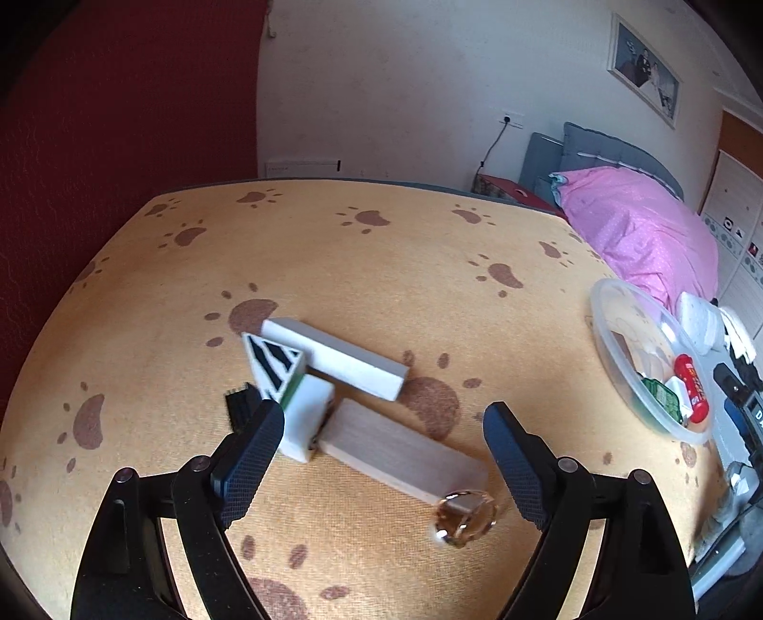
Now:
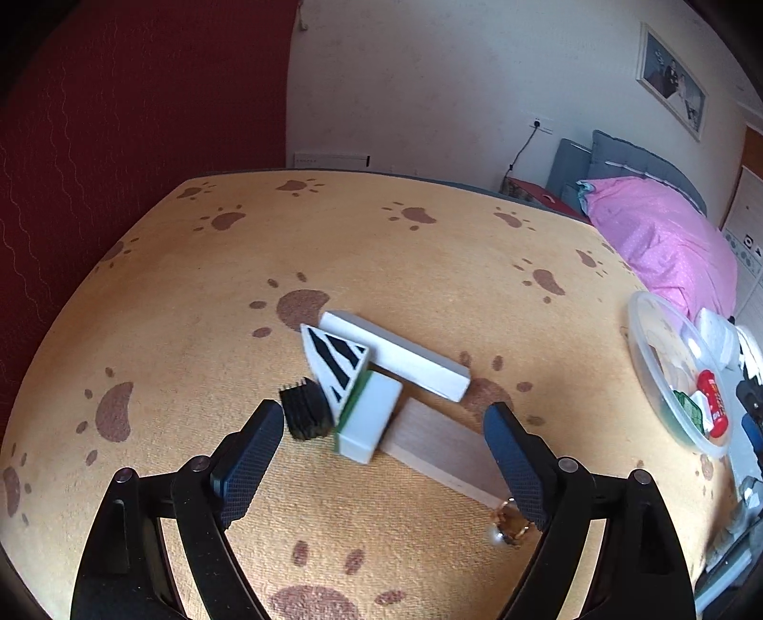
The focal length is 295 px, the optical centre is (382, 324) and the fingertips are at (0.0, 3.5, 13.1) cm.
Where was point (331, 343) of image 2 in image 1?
[268, 349]
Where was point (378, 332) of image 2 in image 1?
[316, 336]
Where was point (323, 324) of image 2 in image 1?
[264, 332]
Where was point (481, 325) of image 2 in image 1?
[427, 324]
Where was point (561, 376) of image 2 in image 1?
[515, 370]
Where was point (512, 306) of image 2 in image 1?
[463, 303]
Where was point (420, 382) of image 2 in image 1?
[354, 383]
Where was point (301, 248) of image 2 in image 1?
[255, 259]
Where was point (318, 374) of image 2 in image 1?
[257, 379]
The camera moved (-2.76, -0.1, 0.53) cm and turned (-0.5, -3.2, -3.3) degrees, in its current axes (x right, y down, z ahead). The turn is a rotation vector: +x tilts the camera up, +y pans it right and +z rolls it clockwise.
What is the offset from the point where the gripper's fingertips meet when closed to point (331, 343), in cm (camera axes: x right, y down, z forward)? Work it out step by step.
Same point in image 1: (268, 349)
Lens distortion: too large to triangulate
Depth ≈ 14.9 cm
Right of the camera = (x − centre x) × depth ÷ focal length = (331 − 382) × 14.9 ÷ 295 = -2.6 cm
Down from the camera = (y − centre y) × depth ÷ focal length = (343 − 324) × 14.9 ÷ 295 = 1.0 cm
Offset = (right, down, depth) − fingertips = (-2.6, 1.0, 14.9) − (0.0, 3.5, 13.1) = (-2.6, -2.5, 1.8) cm
Would the fingertips close on that exact spot? no
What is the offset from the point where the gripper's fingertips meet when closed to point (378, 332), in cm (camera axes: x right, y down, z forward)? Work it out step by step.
Same point in image 1: (316, 336)
Lens distortion: small
With the camera's turn undone = (316, 336) rotated by (0.5, 3.2, 3.3) degrees = (333, 330)
Parallax in x = 333 − 378 = -45 px
Pixels from centre = 333 − 382 = -49 px
Depth = (focal length × move right − pixels from centre × move ahead) ÷ parallax = (295 × (-2.76) − (-49) × 0.53) ÷ (-45) = (-814.2 − (-25.97)) ÷ (-45) = -788.23 ÷ (-45) = 17.5 cm
Right of the camera = (x − centre x) × depth ÷ focal length = (378 − 382) × 17.5 ÷ 295 = -0.2 cm
Down from the camera = (y − centre y) × depth ÷ focal length = (332 − 324) × 17.5 ÷ 295 = 0.5 cm
Offset = (right, down, depth) − fingertips = (-0.2, 0.5, 17.5) − (0.0, 3.5, 13.1) = (-0.2, -3.0, 4.4) cm
Would the fingertips close on that exact spot? no
